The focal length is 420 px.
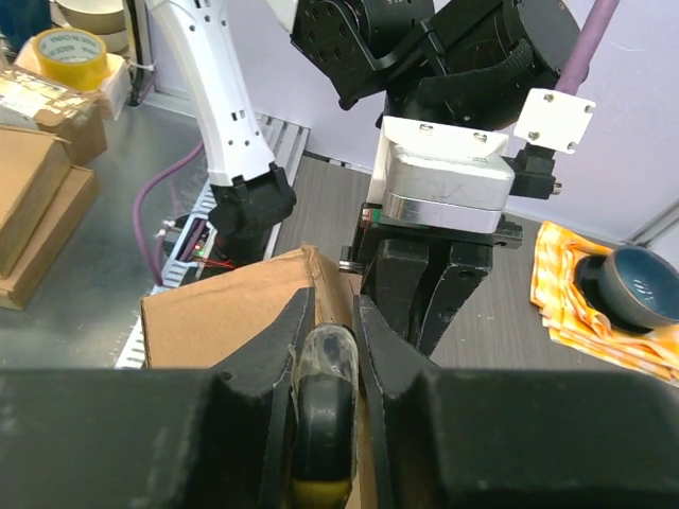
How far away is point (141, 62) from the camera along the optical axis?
68.3cm

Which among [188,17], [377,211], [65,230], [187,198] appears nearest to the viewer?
[377,211]

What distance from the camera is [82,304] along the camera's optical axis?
478 mm

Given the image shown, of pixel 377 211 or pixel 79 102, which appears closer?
pixel 377 211

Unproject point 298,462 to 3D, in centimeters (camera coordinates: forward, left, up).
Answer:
(7.7, 0.8, -3.9)

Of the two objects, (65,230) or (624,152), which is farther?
(624,152)

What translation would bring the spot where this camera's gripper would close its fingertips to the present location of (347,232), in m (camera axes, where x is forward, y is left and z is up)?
(0.497, -0.013, 0.051)

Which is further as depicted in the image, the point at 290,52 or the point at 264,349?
the point at 290,52

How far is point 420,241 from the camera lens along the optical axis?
0.191 m

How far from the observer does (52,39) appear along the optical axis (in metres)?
0.596

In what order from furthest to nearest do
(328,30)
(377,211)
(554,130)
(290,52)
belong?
(290,52)
(328,30)
(377,211)
(554,130)

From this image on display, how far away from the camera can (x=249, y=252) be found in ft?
1.777

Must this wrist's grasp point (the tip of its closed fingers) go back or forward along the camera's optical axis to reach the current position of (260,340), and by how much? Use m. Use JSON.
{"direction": "back", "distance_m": 0.052}

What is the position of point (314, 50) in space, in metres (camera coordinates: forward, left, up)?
(0.256, 0.016, 0.126)

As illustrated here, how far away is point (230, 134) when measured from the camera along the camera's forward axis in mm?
429

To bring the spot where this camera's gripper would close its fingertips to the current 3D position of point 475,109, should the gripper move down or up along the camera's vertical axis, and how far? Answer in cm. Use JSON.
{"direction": "up", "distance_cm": 9.1}

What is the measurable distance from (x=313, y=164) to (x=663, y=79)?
0.552 m

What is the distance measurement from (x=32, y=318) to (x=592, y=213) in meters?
0.937

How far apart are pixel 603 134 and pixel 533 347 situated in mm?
389

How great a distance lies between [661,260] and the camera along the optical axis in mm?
672

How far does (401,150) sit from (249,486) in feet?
0.364

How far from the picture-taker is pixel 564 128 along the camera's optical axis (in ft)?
0.455

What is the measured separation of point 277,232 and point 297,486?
1.797 ft

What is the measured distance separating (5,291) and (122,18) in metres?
0.522

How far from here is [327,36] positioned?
245 mm

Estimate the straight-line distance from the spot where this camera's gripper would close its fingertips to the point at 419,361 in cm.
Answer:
6.7

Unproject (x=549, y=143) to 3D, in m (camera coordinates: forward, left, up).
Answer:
(0.141, -0.071, 0.038)
